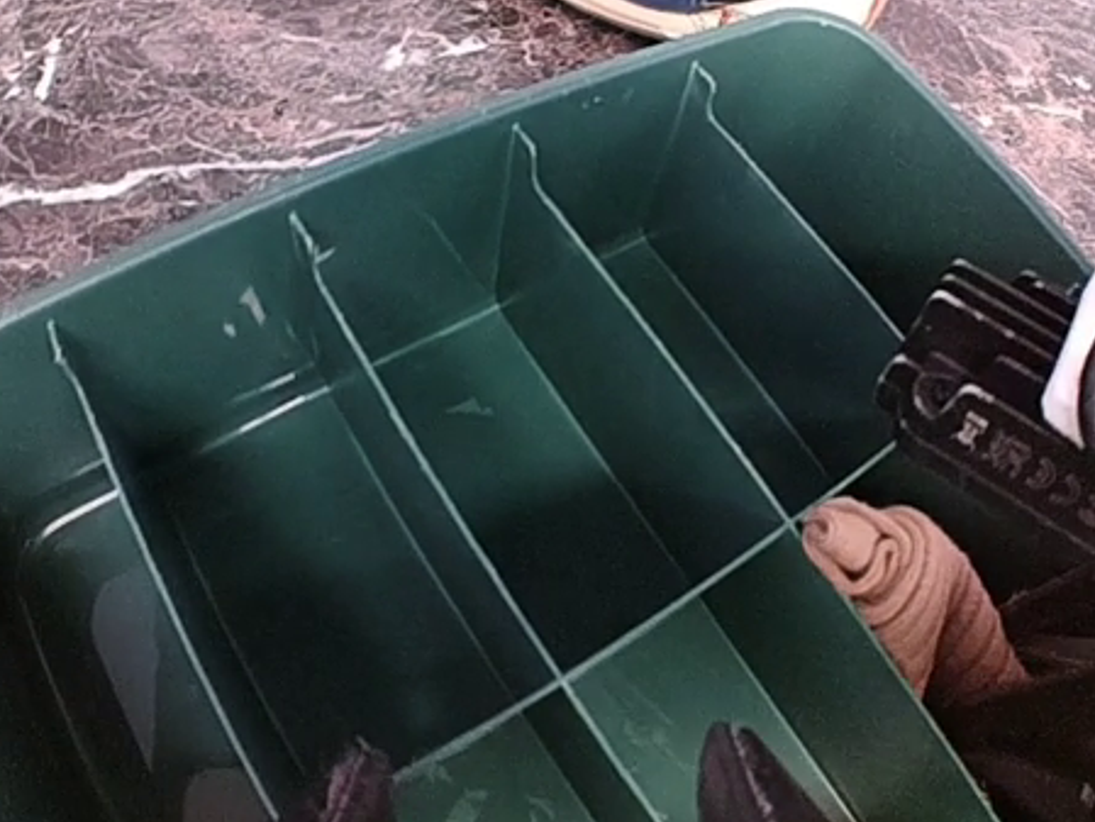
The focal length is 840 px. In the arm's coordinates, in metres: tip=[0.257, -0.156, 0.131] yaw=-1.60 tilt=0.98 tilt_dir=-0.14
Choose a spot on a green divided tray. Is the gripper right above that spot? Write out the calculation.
Green divided tray: pixel (818, 157)
Going straight down, the gripper lands at: (466, 782)
Error right in the picture ≈ 0.107 m
Error up in the picture ≈ 0.179 m
Picture right, in the arm's axes = (cos(yaw), sin(yaw)) = (cos(-1.60), sin(-1.60)) = (-0.029, -1.000)
Picture up, in the arm's axes = (-sin(yaw), cos(yaw)) = (1.000, -0.029)
Move = error right × picture right + error up × picture up = 0.107 × (-0.029, -1.000) + 0.179 × (1.000, -0.029) = (0.176, -0.112) m
New position = tip + move = (0.257, -0.156) + (0.176, -0.112) = (0.433, -0.268) m
Length of the move = √(0.176² + (-0.112)²) = 0.209 m
Lined up (within 0.02 m)? 0.209 ≥ 0.02, so no
